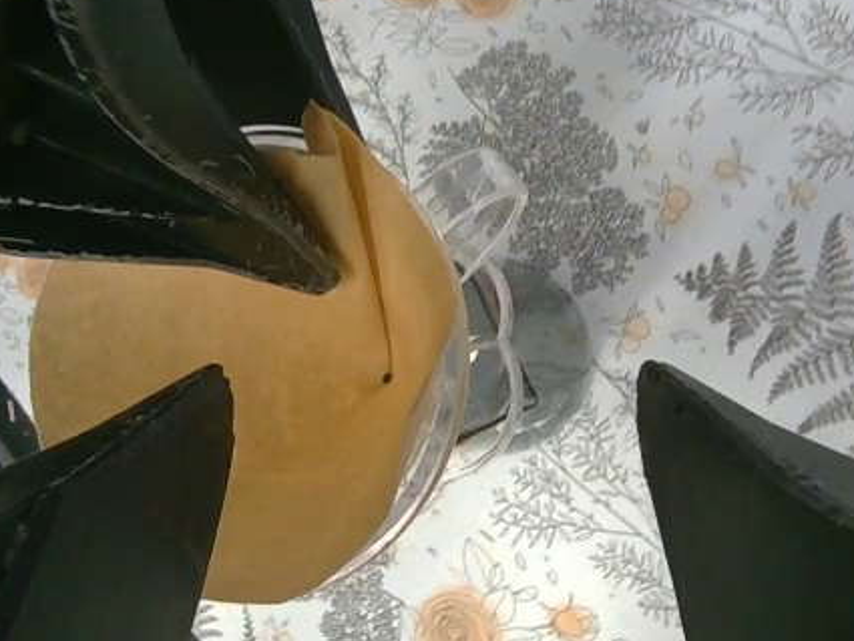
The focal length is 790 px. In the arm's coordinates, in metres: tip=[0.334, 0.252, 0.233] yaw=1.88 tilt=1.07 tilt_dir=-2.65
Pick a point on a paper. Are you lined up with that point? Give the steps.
Paper: at (121, 330)
Where the gripper would land, going straight down: (597, 404)
Offset right in the picture ≈ -0.081 m
Offset up in the picture ≈ 0.015 m
Picture right, in the arm's axes = (cos(yaw), sin(yaw)) = (cos(1.88), sin(1.88)) = (-0.304, 0.953)
Picture up, in the arm's axes = (-sin(yaw), cos(yaw)) = (-0.953, -0.304)
Move = offset right × picture right + offset up × picture up = -0.081 × (-0.304, 0.953) + 0.015 × (-0.953, -0.304) = (0.010, -0.082) m
Goal = tip + move = (0.334, 0.252) + (0.010, -0.082) = (0.344, 0.170) m
Distance to move = √(0.010² + (-0.082)²) = 0.083 m
Lined up (within 0.02 m)? 0.083 ≥ 0.02, so no
